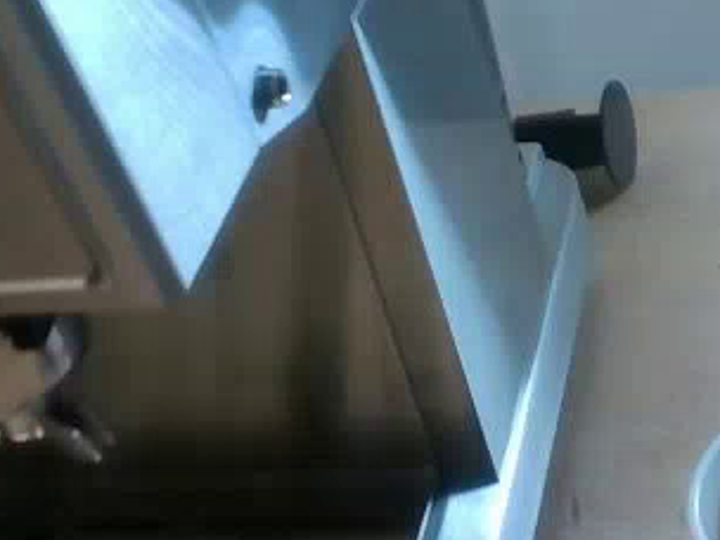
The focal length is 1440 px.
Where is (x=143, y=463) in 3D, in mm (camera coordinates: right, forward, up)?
(-74, 511, -67)

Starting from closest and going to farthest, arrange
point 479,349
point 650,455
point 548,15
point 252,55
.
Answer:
point 252,55 < point 479,349 < point 650,455 < point 548,15

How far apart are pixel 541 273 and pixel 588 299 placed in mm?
75

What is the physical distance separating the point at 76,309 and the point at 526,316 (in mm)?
249

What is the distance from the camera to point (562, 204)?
0.58m

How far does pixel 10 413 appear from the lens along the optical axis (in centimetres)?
40.8

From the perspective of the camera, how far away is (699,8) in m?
1.21

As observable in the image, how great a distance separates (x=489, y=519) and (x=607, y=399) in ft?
0.38

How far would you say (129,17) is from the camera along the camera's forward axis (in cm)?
28.5

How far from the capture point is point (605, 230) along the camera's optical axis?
648 millimetres

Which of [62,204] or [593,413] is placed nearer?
[62,204]

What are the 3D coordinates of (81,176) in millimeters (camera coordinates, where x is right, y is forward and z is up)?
(-52, 282, 18)

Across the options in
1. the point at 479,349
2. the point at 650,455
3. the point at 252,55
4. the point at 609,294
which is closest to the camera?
the point at 252,55

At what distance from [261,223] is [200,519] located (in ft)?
0.39

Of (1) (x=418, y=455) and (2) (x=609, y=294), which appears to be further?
(2) (x=609, y=294)

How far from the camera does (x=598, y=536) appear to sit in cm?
51.2

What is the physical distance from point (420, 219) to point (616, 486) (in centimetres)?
15.8

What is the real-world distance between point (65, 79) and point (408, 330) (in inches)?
7.83

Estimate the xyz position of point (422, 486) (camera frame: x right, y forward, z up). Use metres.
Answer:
(0.021, 0.482, -0.072)

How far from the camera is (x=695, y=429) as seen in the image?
53.9 cm

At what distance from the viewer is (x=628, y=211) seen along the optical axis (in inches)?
25.74

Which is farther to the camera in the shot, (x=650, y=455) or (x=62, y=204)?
(x=650, y=455)

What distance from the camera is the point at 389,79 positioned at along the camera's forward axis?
1.350ft
